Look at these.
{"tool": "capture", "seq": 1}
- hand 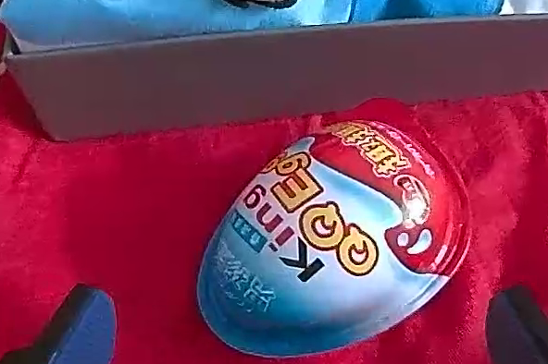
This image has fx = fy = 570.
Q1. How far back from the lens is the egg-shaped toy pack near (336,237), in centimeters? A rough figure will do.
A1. About 12 cm.

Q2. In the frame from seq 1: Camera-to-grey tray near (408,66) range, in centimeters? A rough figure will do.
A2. About 16 cm.

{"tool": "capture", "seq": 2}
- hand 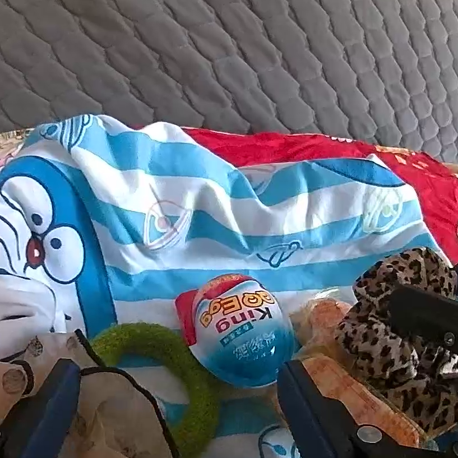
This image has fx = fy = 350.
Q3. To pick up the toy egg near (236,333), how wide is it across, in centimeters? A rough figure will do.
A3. About 5 cm.

